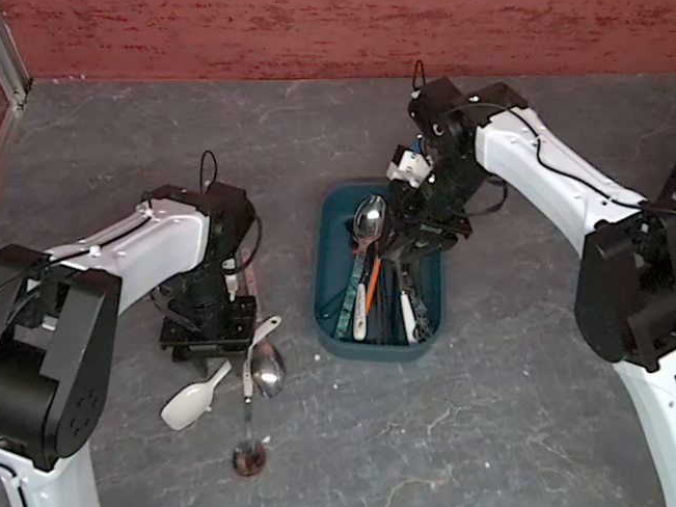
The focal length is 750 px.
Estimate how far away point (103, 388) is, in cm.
53.7
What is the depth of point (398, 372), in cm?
92.5
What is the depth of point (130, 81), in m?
1.244
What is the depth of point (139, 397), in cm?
90.0
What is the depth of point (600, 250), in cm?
60.7
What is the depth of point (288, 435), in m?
0.874
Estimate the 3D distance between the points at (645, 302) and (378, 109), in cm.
64.3
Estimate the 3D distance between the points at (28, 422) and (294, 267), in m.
0.538
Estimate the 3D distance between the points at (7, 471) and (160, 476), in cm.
33.5
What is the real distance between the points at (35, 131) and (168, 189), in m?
0.539
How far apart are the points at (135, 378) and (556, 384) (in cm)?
51.2
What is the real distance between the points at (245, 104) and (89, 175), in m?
0.263
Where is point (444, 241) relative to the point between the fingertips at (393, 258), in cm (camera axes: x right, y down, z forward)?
5.9, -2.8, -5.7
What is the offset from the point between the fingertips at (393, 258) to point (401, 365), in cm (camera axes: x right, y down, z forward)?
0.8, 12.8, -3.0
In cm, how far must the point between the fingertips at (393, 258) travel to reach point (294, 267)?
14.2
